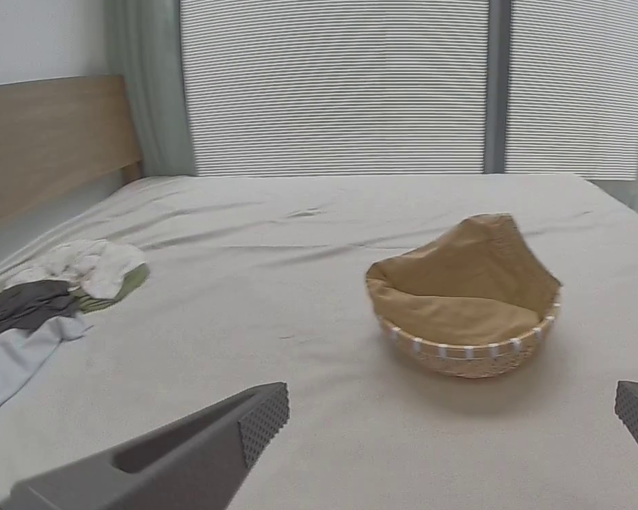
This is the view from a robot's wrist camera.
Estimate how far point (592, 473) lies from point (382, 74) in the physical scene. A rough figure will do.
149 cm

Estimate how far point (621, 257) lies from point (402, 436) in the physical scene. A rough figure will do.
63 cm

Estimate how far point (252, 356) lies from point (203, 38) in the physical scene. A rough figure will do.
151 cm

Depth to point (402, 436), please. A rough figure will do.
37 cm

Tell me the distance between the camera and point (621, 257). A rough figure will do.
58 cm

Please report the distance between the lens and point (382, 74). A rough figure will do.
137 cm

